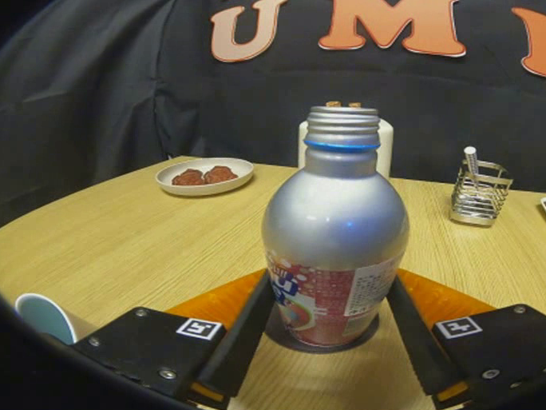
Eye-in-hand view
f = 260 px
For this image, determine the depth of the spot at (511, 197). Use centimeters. Around 36.1 cm.
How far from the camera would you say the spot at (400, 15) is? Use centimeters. Around 41.1 cm.
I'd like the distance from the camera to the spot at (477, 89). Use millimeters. Around 408 mm.
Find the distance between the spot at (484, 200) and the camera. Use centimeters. Around 29.9 cm.
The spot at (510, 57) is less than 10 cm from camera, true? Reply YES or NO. NO.
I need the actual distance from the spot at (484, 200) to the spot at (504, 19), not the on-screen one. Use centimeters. Around 57.9 cm.
